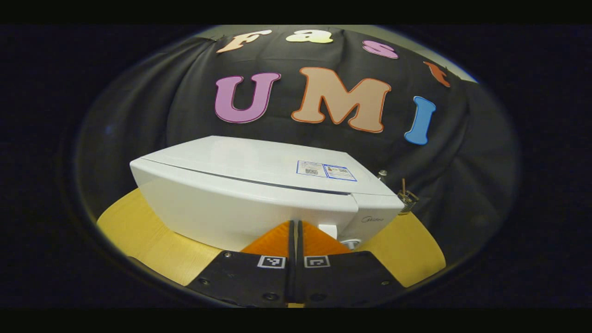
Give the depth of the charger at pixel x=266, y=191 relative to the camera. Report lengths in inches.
Not found.
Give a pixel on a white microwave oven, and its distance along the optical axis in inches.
x=259, y=185, 5.7 inches
